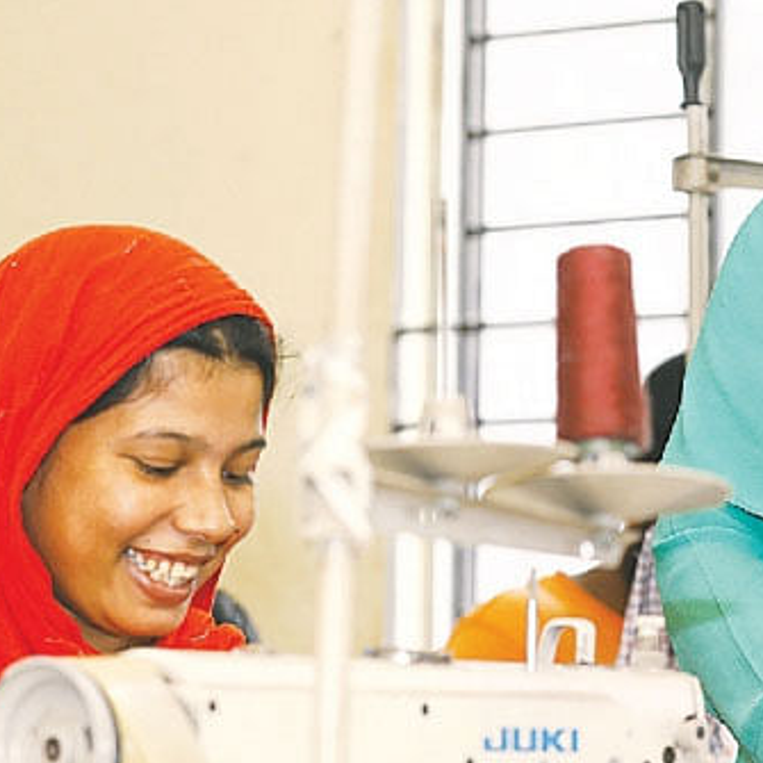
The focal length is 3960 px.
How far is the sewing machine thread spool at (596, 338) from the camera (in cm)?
284.4
